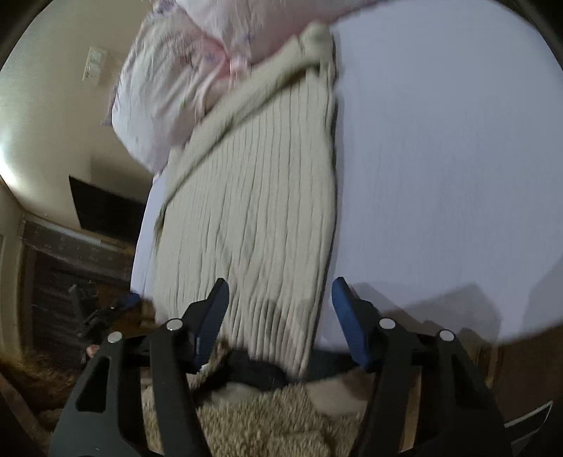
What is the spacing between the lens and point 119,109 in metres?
0.472

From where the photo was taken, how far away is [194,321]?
8.1cm

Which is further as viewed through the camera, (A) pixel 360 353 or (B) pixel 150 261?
(B) pixel 150 261

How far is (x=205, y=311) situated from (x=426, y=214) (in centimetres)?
13.7

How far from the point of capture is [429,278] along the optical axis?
4.16 inches

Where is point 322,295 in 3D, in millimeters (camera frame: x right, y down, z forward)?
(32, 49, 157)

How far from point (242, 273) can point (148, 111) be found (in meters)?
0.554

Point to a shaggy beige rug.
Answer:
[267,422]

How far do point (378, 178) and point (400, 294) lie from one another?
0.083 metres

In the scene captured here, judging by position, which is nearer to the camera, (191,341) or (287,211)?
(191,341)

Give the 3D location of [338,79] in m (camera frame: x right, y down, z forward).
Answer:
(0.069, -0.180, 0.203)

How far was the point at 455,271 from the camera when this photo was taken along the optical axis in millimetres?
95

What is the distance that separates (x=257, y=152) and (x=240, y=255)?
0.130m

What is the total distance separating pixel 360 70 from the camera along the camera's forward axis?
183mm

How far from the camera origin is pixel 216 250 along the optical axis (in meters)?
0.263

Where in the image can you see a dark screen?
[106, 211]

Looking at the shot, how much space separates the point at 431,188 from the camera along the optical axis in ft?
0.379

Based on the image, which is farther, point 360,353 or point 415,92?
point 415,92

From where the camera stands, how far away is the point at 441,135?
0.374 ft
